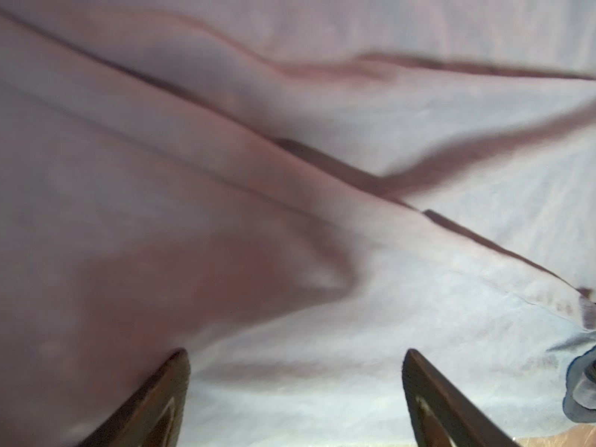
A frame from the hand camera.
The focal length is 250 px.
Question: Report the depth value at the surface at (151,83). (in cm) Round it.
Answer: roughly 8 cm

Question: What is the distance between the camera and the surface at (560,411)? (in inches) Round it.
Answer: roughly 10 in

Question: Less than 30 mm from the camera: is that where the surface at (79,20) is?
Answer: no

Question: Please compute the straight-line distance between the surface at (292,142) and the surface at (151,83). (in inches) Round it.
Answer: roughly 2 in

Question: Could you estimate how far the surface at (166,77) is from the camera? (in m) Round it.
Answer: roughly 0.08 m

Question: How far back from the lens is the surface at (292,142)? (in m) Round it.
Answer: roughly 0.10 m

